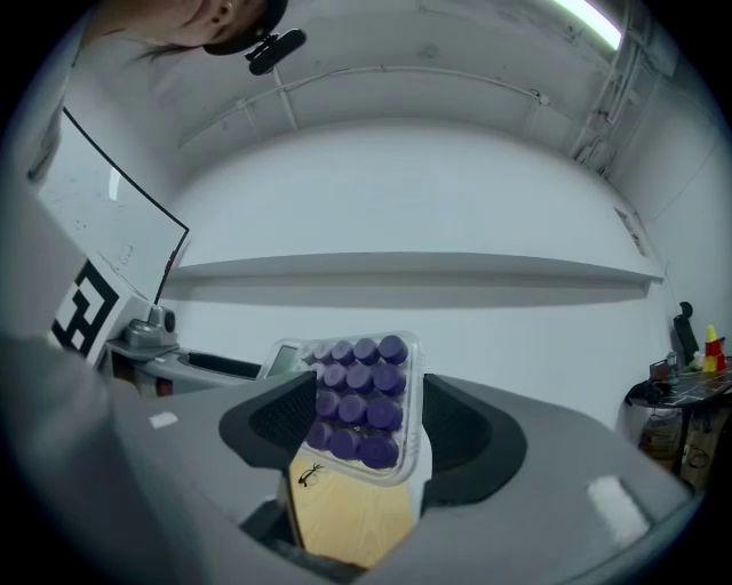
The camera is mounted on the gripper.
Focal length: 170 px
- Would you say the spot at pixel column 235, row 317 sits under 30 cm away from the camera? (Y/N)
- N.
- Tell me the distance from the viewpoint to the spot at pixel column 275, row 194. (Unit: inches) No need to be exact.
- About 31 in.
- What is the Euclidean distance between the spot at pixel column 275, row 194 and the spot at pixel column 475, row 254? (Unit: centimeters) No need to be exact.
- About 99 cm.
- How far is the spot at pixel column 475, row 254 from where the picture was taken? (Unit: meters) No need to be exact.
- About 0.54 m.
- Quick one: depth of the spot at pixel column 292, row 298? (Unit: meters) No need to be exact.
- About 0.71 m.
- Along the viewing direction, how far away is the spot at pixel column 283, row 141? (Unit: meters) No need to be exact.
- About 1.20 m.
